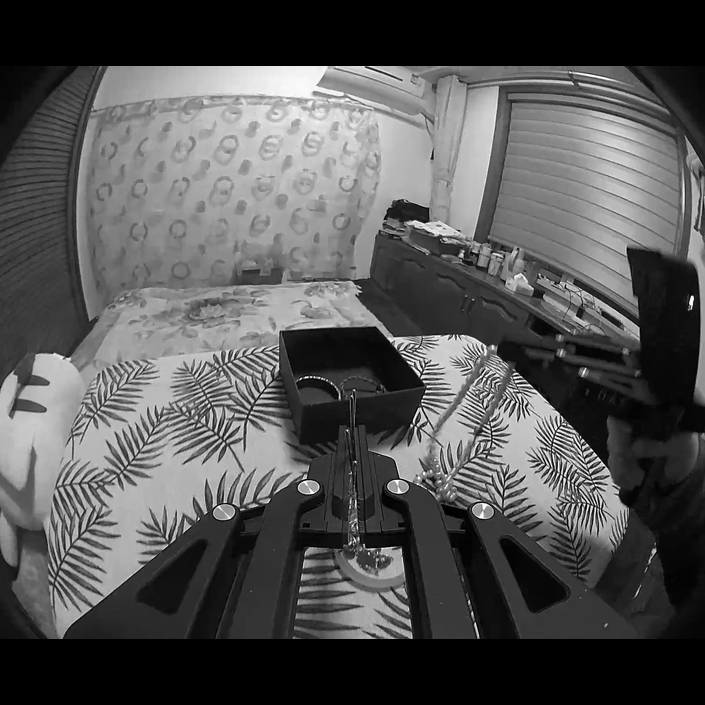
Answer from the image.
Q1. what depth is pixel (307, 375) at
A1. 13.5 inches

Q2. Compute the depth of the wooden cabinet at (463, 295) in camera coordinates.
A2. 58.7 inches

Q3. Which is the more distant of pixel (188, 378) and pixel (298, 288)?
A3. Pixel (298, 288)

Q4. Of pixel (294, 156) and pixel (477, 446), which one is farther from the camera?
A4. Pixel (294, 156)

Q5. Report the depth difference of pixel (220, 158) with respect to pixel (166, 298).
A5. 10.3 inches

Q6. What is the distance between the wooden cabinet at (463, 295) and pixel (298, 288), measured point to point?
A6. 37.5 inches

